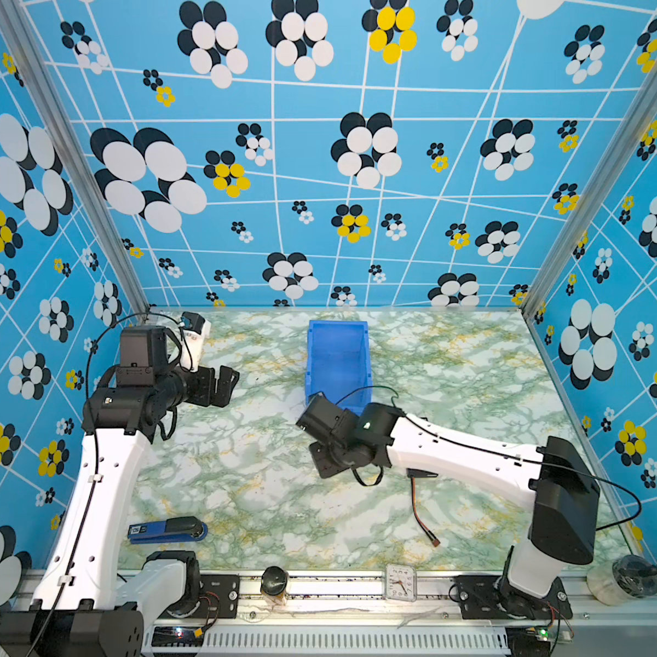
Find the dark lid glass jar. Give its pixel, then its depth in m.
(274, 581), 0.683 m
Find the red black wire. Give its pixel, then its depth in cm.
(431, 536), 81.6 cm
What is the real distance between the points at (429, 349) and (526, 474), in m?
0.694
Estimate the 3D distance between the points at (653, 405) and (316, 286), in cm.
84.1
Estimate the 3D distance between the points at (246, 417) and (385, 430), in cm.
52.1
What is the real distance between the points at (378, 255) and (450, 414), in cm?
46.7
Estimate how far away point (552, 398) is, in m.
1.034
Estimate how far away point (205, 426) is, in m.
0.982
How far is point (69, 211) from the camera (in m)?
0.914
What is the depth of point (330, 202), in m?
1.010
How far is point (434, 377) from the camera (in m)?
1.069
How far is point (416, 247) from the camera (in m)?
1.104
